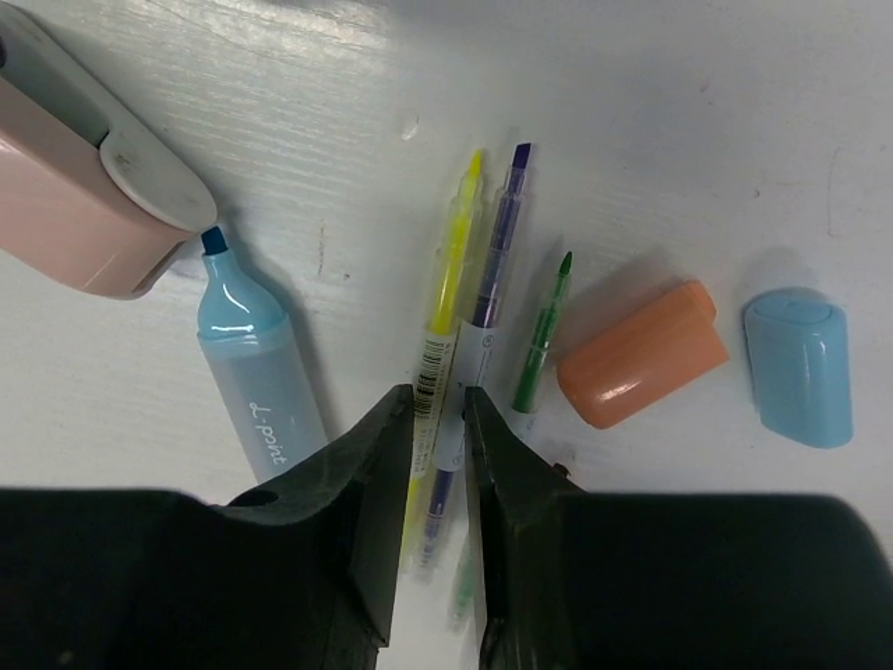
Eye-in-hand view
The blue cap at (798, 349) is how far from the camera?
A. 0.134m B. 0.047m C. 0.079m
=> A
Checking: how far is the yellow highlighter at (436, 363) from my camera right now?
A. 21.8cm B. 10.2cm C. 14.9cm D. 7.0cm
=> C
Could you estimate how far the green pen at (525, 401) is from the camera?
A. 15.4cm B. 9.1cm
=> A
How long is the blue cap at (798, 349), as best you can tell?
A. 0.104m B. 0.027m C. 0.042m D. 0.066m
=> C
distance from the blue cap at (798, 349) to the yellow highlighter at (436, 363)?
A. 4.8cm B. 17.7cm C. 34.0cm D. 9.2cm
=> D
